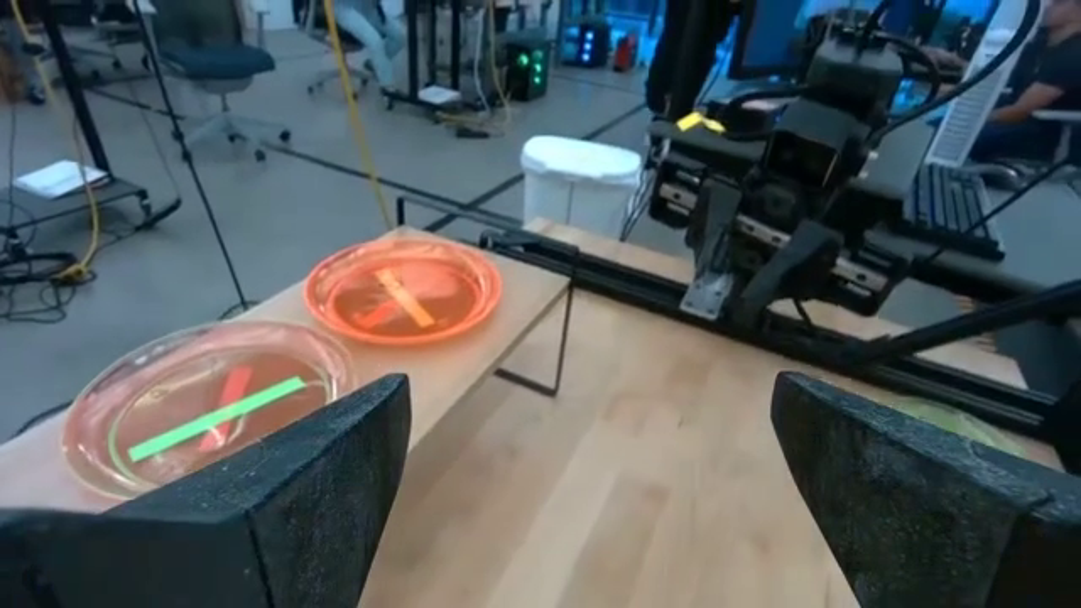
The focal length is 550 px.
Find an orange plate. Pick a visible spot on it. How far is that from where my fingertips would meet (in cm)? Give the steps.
Where the fingertips would meet: at (596, 405), depth ≈ 11.0 cm
Orange plate: at (399, 293), depth ≈ 45.7 cm
Ahead = object depth − fingertip depth = 45.7 − 11.0 = 34.7 cm
Right of the fingertips ≈ -13.2 cm
Down from the fingertips ≈ -3.3 cm
Straight-line distance = √(ahead² + right² + down²) = √(34.7² + (-13.2)² + (-3.3)²) = 37.3 cm
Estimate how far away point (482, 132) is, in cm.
405.1
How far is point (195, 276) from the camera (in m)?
2.287
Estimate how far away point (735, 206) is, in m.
0.385
